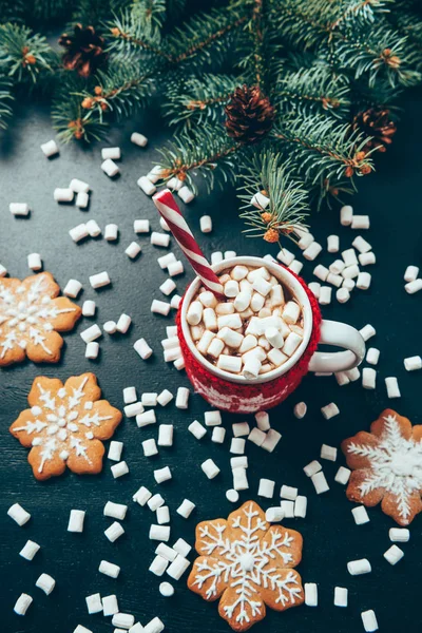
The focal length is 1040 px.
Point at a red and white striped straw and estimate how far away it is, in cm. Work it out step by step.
Location: (187, 241)
Edge pixels: (158, 192), (221, 299)
Span in the image = sqrt((221 - 158)^2 + (299 - 192)^2) = 124 px
Actual span: about 7.8 cm
Depth = focal length * actual span / span in the image = 1040 * 7.8 / 124 = 65.4 cm
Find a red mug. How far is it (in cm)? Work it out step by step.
Location: (277, 377)
Edge pixels: (187, 368), (356, 330)
Span in the image = sqrt((356 - 187)^2 + (368 - 330)^2) = 173 px
Actual span: about 11.3 cm
Depth = focal length * actual span / span in the image = 1040 * 11.3 / 173 = 67.9 cm
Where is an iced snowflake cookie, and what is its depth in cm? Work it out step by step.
Location: (247, 566)
Edge pixels: (223, 519), (276, 610)
Span in the image = sqrt((276 - 223)^2 + (610 - 519)^2) = 105 px
Actual span: about 7.3 cm
Depth = focal length * actual span / span in the image = 1040 * 7.3 / 105 = 72.3 cm
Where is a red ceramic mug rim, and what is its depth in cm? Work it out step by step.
Location: (285, 282)
Edge pixels: (198, 362), (298, 281)
Span in the image = sqrt((298 - 198)^2 + (362 - 281)^2) = 129 px
Actual span: about 8.4 cm
Depth = focal length * actual span / span in the image = 1040 * 8.4 / 129 = 67.7 cm
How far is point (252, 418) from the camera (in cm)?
74.9
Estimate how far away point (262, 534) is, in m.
0.731
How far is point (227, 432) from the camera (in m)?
0.747
